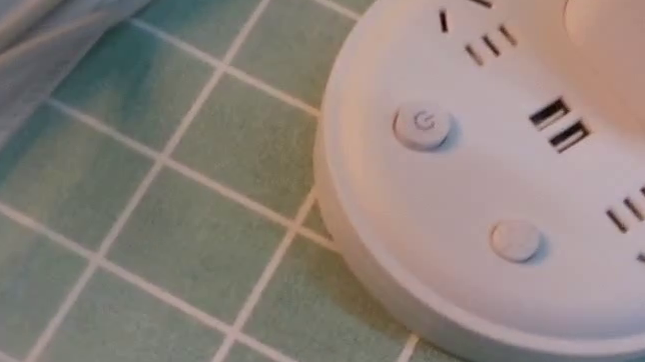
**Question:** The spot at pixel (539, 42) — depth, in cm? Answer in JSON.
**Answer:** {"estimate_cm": 27.6}

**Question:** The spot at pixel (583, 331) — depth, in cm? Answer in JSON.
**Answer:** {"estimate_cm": 24.4}

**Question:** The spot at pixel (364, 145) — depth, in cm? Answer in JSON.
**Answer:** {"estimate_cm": 25.8}

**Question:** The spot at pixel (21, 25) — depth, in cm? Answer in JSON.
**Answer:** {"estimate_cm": 27.2}

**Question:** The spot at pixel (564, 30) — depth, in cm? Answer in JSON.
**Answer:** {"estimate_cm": 27.9}

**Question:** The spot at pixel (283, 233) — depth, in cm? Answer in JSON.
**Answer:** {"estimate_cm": 27.4}

